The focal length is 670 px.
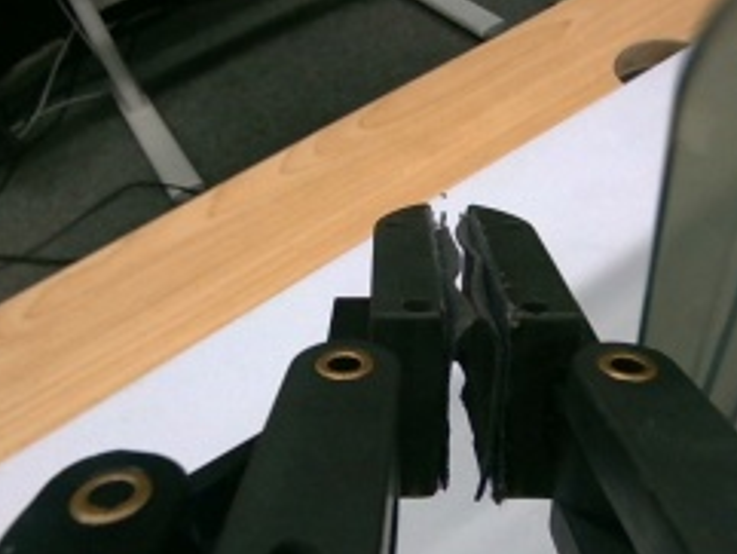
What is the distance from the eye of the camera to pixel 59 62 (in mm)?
1680

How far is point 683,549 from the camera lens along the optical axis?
5.1 cm

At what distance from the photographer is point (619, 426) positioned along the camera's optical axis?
65 millimetres

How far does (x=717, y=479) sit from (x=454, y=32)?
167.2 cm

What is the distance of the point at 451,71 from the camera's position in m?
0.365

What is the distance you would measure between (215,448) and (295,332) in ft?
0.162

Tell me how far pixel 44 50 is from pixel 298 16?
0.643 meters

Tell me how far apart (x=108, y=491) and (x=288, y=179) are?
0.911 feet

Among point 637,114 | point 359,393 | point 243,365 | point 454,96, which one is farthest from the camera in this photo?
point 454,96

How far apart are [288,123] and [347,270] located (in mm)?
1277

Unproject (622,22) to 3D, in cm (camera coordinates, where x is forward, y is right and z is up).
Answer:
(36.6, 14.2, 14.2)

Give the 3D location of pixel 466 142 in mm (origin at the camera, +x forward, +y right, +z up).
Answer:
(325, 48, 66)

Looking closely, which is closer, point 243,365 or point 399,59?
point 243,365

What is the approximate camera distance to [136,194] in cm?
142.1

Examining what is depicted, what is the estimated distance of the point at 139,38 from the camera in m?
1.846

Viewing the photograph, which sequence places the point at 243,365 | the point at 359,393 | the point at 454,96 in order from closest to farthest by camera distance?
the point at 359,393, the point at 243,365, the point at 454,96

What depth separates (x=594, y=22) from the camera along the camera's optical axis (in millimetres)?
371

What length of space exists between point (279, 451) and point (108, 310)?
25.4 cm

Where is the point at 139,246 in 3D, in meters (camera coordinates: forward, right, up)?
(0.319, -0.108, 0.014)

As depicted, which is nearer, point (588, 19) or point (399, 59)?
point (588, 19)

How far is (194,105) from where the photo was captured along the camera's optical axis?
158.6cm

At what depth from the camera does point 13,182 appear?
152.4cm

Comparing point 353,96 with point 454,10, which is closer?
point 353,96
